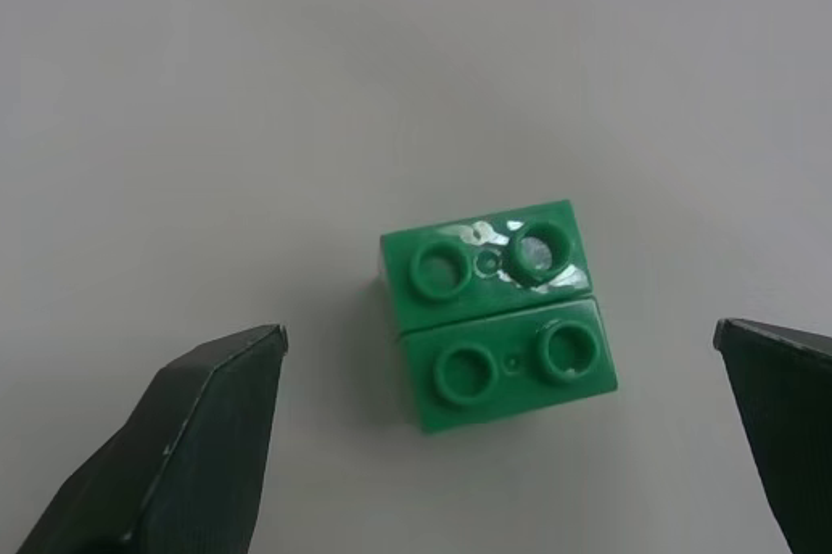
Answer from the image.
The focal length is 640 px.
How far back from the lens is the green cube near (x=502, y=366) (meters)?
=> 0.111 m, roughly.
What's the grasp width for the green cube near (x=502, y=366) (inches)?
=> Somewhere near 0.7 in.
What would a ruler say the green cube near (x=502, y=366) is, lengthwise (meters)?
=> Best guess, 0.034 m.
